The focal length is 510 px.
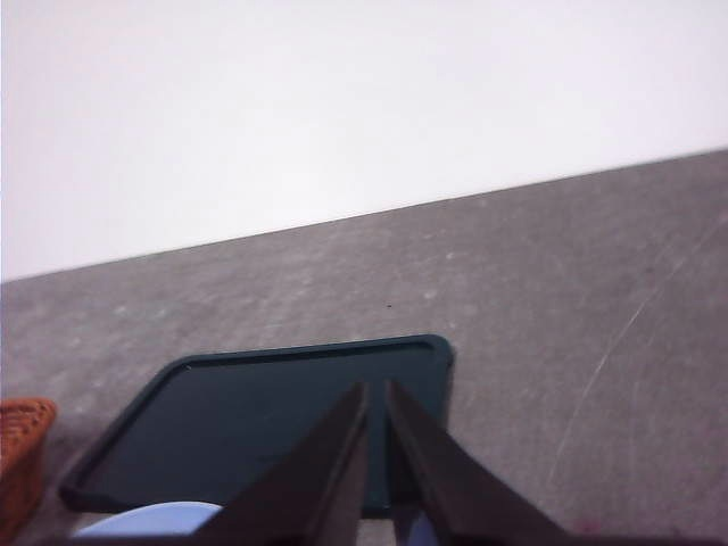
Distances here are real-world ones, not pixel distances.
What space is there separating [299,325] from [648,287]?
30.5 cm

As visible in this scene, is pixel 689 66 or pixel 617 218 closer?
pixel 617 218

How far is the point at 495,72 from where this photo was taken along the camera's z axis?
653 millimetres

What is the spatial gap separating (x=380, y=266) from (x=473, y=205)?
186 mm

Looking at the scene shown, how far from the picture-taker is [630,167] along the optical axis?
0.66m

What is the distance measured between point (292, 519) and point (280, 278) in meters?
0.56

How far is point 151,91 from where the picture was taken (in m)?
0.74

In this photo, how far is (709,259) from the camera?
0.43 m

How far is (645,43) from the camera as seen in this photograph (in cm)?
61.4

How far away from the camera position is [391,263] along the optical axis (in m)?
0.58

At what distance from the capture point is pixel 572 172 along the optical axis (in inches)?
27.29

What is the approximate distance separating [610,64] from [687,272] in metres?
0.33

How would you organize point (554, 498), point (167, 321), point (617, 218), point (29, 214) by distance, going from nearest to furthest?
point (554, 498) < point (617, 218) < point (167, 321) < point (29, 214)

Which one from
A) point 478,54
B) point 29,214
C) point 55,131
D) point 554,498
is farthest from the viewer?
point 29,214

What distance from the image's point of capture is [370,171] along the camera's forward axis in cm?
73.7

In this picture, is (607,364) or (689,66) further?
(689,66)

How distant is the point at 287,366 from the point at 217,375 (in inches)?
2.53

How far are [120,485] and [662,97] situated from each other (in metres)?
0.70

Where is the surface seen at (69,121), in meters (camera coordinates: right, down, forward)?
(-0.456, -0.226, 0.776)

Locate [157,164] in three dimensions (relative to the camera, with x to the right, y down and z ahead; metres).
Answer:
(-0.329, -0.163, 0.785)

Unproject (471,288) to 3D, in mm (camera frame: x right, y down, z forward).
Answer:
(92, 16, 482)

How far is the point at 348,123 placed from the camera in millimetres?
711

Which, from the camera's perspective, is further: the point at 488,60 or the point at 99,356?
the point at 488,60
